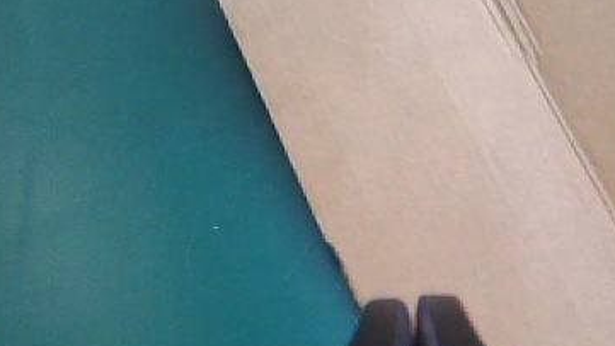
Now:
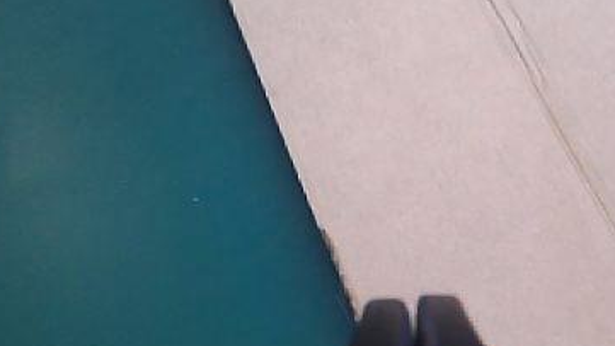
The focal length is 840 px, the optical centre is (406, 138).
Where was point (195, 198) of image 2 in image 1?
[214, 228]
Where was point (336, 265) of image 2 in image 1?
[352, 287]
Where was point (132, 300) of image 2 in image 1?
[154, 328]
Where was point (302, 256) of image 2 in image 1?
[318, 280]
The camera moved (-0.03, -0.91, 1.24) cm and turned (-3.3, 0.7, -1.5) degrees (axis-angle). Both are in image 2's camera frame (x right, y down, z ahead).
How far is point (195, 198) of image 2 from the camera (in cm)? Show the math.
Match in image 1: (214, 228)
Lens distortion: small
With the camera's turn undone = (214, 228) rotated by (3.3, -0.7, 1.5) degrees = (202, 174)
Disparity in y = 174 - 198 = -24 px
Pixels from centre = 174 - 138 = 36 px
Depth = (focal length * move down - pixels from centre * move ahead) / disparity = (840 * (-0.91) - 36 * 1.24) / (-24) = (-764.4 - 44.64) / (-24) = -809.04 / (-24) = 33.7 cm
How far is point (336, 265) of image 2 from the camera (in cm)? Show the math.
Match in image 1: (352, 287)
Lens distortion: small
With the camera's turn undone = (352, 287) rotated by (3.3, -0.7, 1.5) degrees = (339, 236)
Disparity in y = 236 - 265 = -29 px
Pixels from centre = 236 - 138 = 98 px
Depth = (focal length * move down - pixels from centre * move ahead) / disparity = (840 * (-0.91) - 98 * 1.24) / (-29) = (-764.4 - 121.52) / (-29) = -885.92 / (-29) = 30.5 cm
